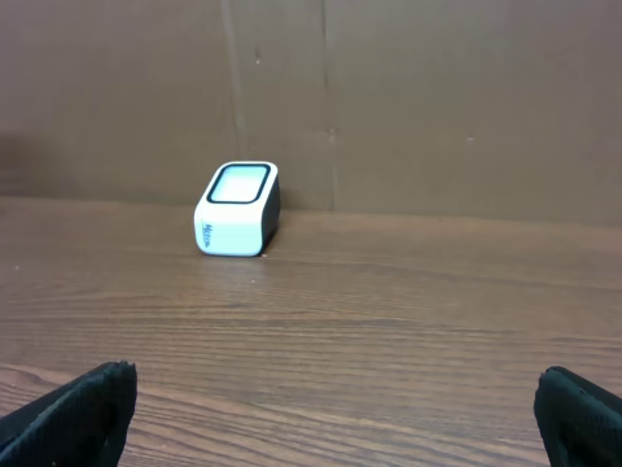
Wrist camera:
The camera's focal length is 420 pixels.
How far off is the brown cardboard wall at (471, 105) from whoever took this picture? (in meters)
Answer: The camera is 0.531 meters from the brown cardboard wall at (471, 105).
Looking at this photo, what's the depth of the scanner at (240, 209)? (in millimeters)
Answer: It's 518 millimeters away.
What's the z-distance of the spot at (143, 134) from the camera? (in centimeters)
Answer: 70.1 centimeters, roughly.
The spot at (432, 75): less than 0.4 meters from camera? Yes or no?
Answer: No.
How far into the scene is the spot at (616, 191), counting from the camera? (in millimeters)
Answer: Approximately 520 millimeters.
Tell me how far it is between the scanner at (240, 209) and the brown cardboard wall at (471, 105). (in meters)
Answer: Around 0.323 meters, point to point.
